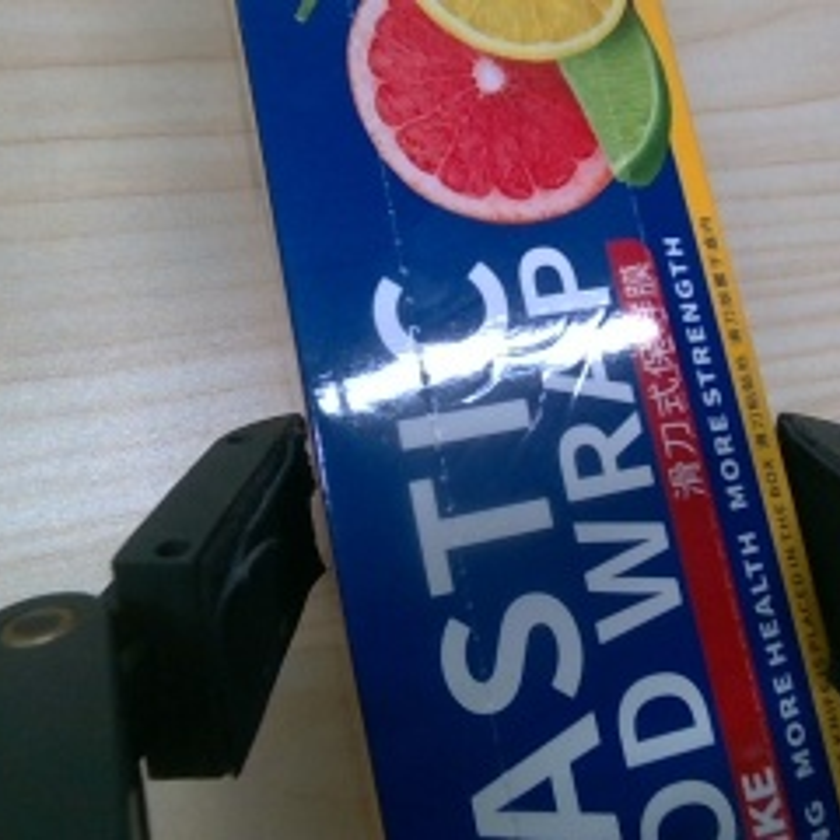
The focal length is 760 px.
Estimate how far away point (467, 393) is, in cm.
7.1
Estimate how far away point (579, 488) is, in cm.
7.1
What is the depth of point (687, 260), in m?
0.078
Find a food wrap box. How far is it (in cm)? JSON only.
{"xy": [586, 638], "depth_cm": 6.8}
